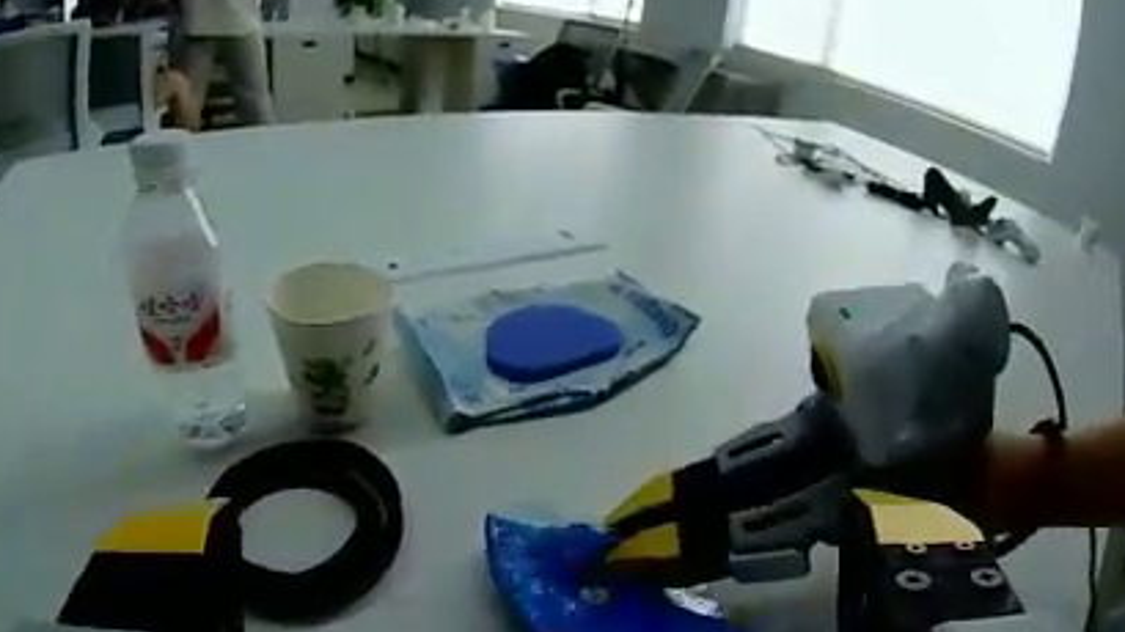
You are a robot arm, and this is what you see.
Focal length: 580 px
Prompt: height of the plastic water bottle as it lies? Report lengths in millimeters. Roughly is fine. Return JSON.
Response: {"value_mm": 169}

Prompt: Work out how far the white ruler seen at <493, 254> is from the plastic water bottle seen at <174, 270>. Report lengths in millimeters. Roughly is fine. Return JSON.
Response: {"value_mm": 347}

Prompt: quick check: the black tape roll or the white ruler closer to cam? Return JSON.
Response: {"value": "black tape roll"}

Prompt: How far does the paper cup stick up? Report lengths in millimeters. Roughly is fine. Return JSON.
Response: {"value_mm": 80}

